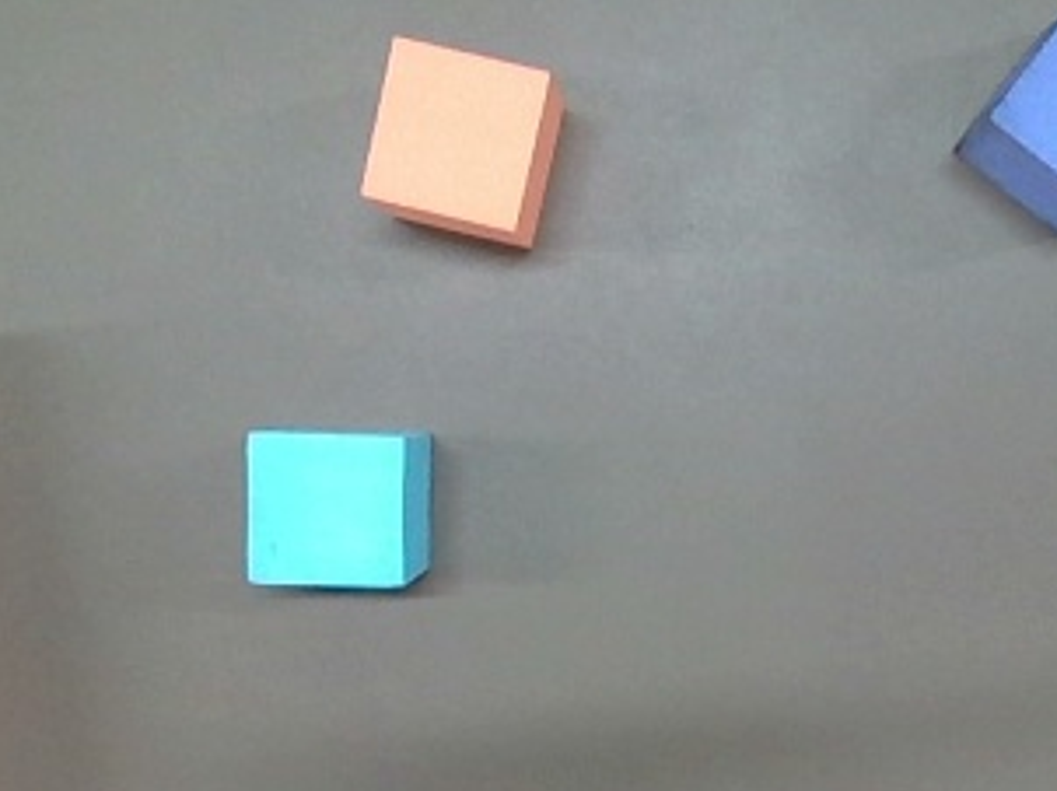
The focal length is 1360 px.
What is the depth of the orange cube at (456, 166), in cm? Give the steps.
Physical size: about 6.5 cm
Endpoints: (442, 230), (482, 56)
Apparent size = sqrt((482 - 442)^2 + (230 - 56)^2) = 179 px
Distance = focal length * physical size / apparent size = 1360 * 6.5 / 179 = 49.4 cm
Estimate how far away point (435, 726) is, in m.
0.594
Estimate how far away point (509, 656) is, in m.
0.589
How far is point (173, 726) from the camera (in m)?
0.598
